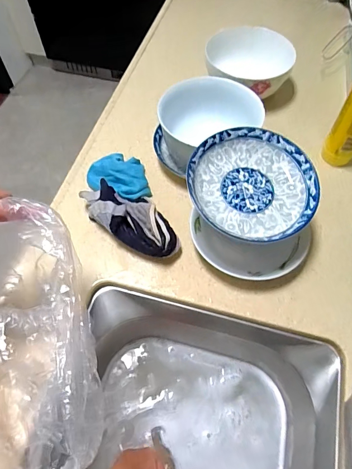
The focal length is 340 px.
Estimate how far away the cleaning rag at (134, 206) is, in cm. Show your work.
Endpoints: (111, 154), (161, 258)
Actual size: about 19.0 cm
Size in pixels = sqrt((161 - 111)^2 + (258 - 154)^2) = 115 px
Distance = focal length * actual size / size in pixels = 340 * 19.0 / 115 = 56.2 cm
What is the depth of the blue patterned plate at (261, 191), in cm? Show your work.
Endpoints: (187, 184), (319, 184)
Actual size: about 18.9 cm
Size in pixels = 319 - 187 = 132 px
Distance = focal length * actual size / size in pixels = 340 * 18.9 / 132 = 48.7 cm
